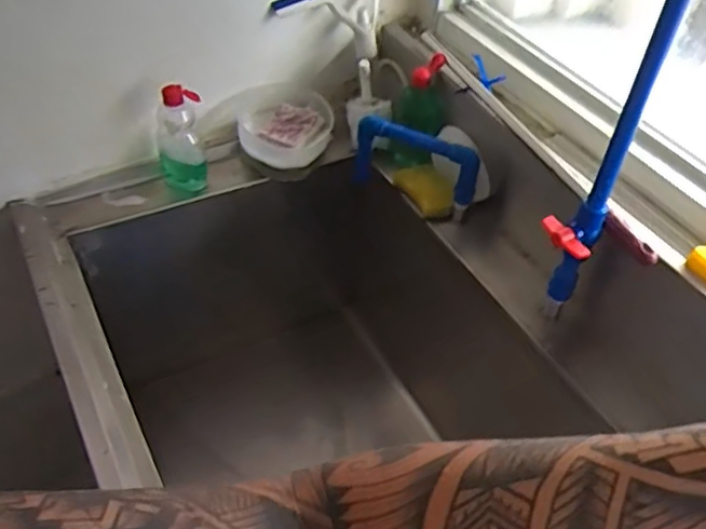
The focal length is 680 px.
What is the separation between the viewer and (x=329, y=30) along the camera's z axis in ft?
3.34

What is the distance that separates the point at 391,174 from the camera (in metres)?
1.01

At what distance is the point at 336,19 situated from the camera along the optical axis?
3.288ft

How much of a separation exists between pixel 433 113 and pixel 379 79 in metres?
0.14

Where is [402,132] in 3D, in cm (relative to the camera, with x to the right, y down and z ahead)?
(6.6, -17.9, 91.7)

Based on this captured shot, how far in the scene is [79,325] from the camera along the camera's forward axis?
791 mm

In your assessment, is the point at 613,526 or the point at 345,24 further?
the point at 345,24

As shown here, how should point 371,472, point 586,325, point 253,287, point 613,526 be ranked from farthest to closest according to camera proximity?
point 253,287 → point 586,325 → point 371,472 → point 613,526

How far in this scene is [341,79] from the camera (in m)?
1.10

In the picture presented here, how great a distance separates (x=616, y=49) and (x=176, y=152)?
2.565 feet

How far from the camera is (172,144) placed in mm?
932

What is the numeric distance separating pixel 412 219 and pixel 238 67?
14.27 inches

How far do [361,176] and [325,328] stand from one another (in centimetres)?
33.6

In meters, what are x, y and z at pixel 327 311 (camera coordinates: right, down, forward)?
(-0.046, 0.085, 1.224)

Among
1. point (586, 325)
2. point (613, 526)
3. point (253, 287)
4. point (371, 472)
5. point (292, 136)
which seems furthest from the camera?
point (253, 287)

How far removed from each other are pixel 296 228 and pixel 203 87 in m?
0.26

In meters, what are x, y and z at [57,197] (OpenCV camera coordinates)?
(-0.401, -0.092, 0.922)

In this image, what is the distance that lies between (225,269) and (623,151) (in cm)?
63.9

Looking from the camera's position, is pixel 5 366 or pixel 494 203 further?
pixel 5 366

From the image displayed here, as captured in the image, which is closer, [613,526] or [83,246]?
[613,526]

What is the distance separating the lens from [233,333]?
1177 millimetres

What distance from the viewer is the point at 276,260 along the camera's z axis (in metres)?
1.12

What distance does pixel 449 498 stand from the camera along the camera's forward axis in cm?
29.6
